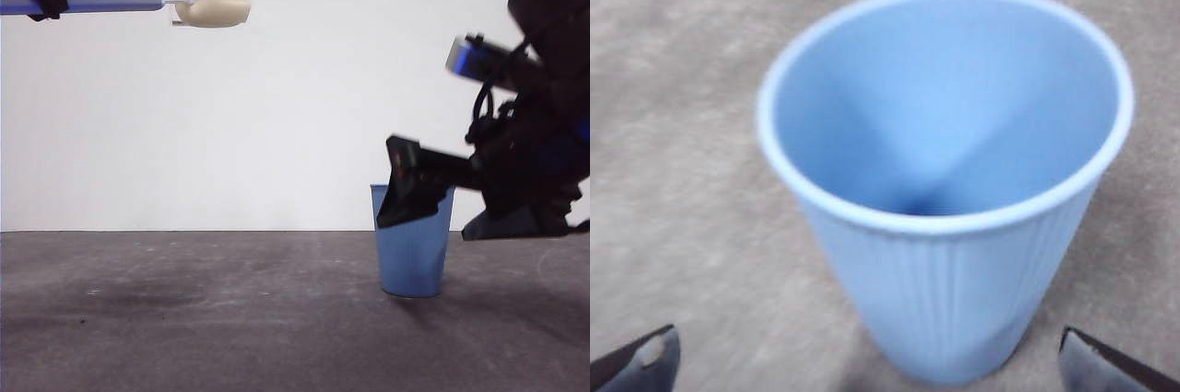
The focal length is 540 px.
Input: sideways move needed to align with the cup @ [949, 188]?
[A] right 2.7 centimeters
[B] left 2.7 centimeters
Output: A
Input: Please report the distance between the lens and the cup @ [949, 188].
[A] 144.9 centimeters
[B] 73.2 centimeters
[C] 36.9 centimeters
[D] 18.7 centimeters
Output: D
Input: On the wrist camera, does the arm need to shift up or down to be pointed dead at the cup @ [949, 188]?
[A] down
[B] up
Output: B
